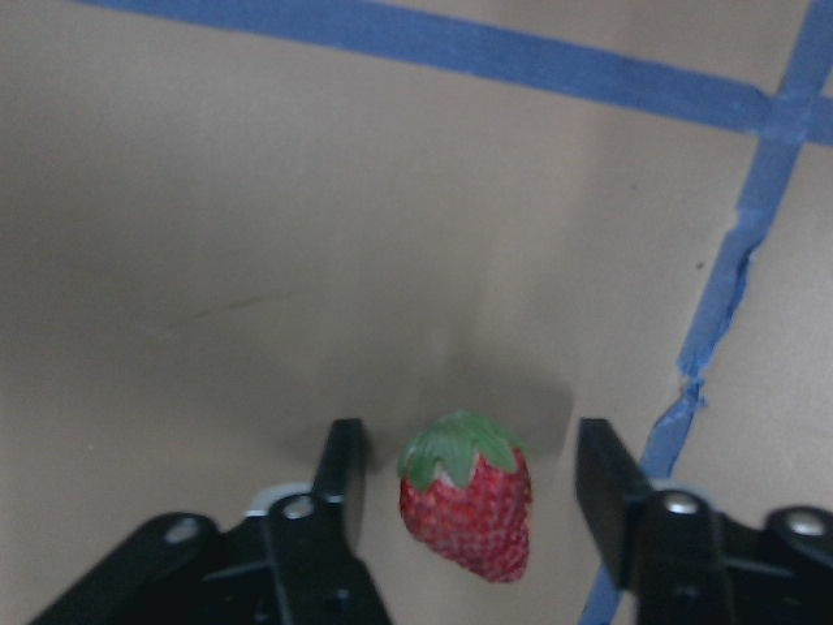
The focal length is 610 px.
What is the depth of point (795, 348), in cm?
15.0
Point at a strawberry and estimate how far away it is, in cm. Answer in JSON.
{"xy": [464, 487], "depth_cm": 12.7}
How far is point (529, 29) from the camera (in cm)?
12.1
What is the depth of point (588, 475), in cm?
14.3
